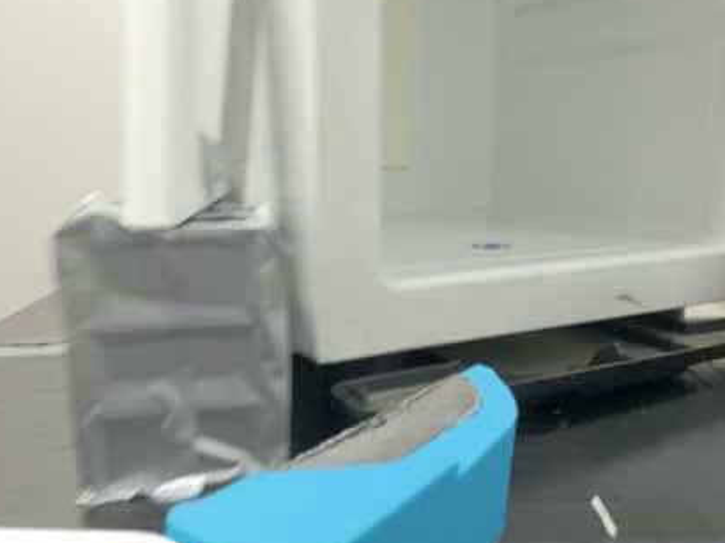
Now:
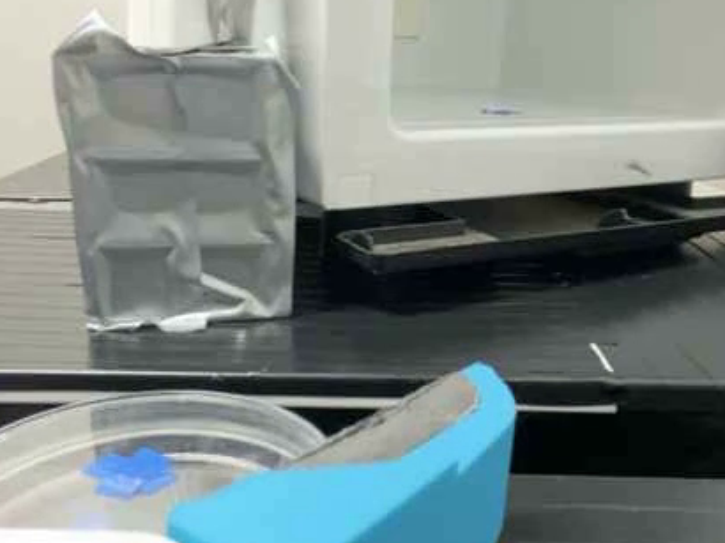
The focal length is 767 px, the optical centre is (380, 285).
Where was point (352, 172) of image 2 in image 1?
[345, 323]
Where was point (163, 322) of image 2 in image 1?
[156, 491]
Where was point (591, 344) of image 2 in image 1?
[592, 498]
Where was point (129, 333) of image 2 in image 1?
[122, 506]
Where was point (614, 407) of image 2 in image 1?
out of view
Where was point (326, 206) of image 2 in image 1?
[320, 359]
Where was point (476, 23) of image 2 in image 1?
[464, 152]
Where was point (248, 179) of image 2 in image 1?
[242, 342]
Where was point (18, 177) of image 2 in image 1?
[20, 318]
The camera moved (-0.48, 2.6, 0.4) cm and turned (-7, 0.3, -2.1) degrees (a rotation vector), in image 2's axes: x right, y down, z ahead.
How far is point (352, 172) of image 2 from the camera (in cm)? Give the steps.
In image 1: (345, 323)
Lens distortion: small
With the camera's turn undone = (345, 323) rotated by (7, -0.3, 2.1) degrees = (341, 228)
Shift in y = 228 - 172 = 56 px
Pixels from centre = 228 - 285 = -57 px
Depth = (focal length × move down - pixels from centre × move ahead) / shift = (767 × 2.6 - (-57) × 0.4) / 56 = (1994.2 - (-22.8)) / 56 = 2017 / 56 = 36.0 cm
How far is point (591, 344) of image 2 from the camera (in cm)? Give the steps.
In image 1: (592, 498)
Lens distortion: small
With the camera's turn undone = (592, 498) rotated by (7, -0.3, 2.1) degrees = (576, 407)
Shift in y = 407 - 344 = 63 px
Pixels from centre = 407 - 285 = 122 px
Depth = (focal length × move down - pixels from centre × move ahead) / shift = (767 × 2.6 - 122 × 0.4) / 63 = (1994.2 - 48.8) / 63 = 1945.4 / 63 = 30.9 cm
